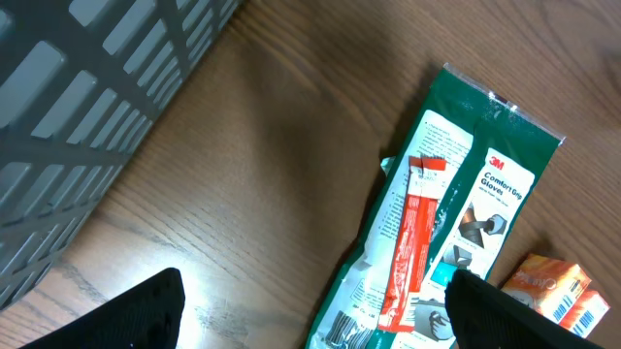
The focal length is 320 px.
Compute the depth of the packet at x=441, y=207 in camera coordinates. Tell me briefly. Roughly 27.2 centimetres.
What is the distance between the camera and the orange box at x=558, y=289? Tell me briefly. Its depth is about 28.2 centimetres.
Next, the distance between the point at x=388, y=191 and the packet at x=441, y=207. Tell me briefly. It comes to 4.9 centimetres.
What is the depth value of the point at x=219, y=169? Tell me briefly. It's roughly 27.1 centimetres from the lens.
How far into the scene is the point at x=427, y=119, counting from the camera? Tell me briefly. The camera is 27.1 centimetres from the point at x=427, y=119.
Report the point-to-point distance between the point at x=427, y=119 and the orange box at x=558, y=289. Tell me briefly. Roughly 19.5 centimetres.
